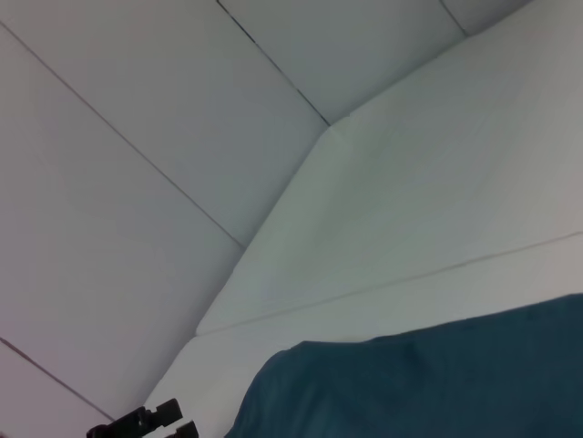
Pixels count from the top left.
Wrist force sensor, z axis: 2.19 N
Out of the surface at column 276, row 207 and the surface at column 113, row 182, which is closer in?
Answer:
the surface at column 113, row 182
What distance is the spot at column 437, row 374 from the camera at?
Answer:
427 millimetres
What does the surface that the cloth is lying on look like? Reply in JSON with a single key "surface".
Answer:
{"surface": "a plain white surface with a faint line across it"}
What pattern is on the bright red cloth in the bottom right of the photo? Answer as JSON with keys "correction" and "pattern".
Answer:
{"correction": "The cloth in the bottom right is dark teal, not bright red.", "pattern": "none visible, it looks plain"}
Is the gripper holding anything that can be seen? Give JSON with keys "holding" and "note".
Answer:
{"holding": null, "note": "Only a small part of the gripper is in view, and nothing can be seen held in it."}
The surface at column 473, row 109 and the spot at column 437, row 374: distance?
Answer:
432 millimetres
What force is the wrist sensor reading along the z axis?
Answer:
The wrist force sensor reads 2.19 N along the z axis.
